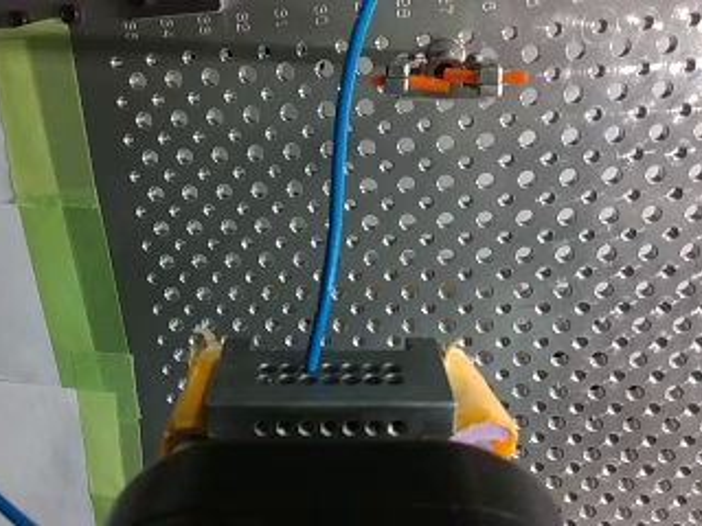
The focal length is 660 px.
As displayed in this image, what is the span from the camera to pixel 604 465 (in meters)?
0.39

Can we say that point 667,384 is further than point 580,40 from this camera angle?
Yes

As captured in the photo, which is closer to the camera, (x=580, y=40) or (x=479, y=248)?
(x=580, y=40)

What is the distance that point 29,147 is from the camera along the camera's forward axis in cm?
36.7

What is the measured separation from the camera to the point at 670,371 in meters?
0.36

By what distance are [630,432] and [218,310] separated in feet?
0.80

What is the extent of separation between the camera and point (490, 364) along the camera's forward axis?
1.231ft

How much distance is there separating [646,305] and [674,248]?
0.03m

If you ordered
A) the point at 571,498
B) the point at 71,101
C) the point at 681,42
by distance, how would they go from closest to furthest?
the point at 681,42 < the point at 71,101 < the point at 571,498

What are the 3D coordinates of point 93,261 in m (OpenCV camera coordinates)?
(-0.152, -0.001, 0.385)

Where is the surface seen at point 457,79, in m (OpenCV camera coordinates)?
(0.028, -0.048, 0.178)

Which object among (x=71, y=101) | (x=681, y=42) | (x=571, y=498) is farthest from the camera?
(x=571, y=498)

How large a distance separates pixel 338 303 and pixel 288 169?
8.0 centimetres

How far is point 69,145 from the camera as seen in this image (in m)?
0.36

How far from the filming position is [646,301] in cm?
35.3

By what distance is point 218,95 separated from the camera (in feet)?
1.13

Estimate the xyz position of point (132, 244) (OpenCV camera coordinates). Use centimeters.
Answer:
(-12.6, -1.1, 37.8)

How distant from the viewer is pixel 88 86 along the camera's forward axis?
352 millimetres

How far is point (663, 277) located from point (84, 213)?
0.32m

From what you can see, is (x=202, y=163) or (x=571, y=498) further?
(x=571, y=498)

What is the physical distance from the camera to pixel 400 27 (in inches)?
12.81

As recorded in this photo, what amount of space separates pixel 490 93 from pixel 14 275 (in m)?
0.33

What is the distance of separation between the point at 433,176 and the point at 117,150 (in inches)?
6.81
